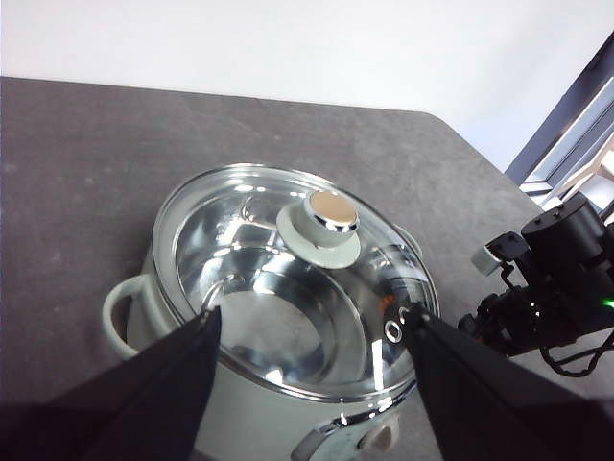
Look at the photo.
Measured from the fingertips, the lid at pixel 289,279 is 32.0 cm away.
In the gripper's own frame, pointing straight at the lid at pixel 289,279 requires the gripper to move down.
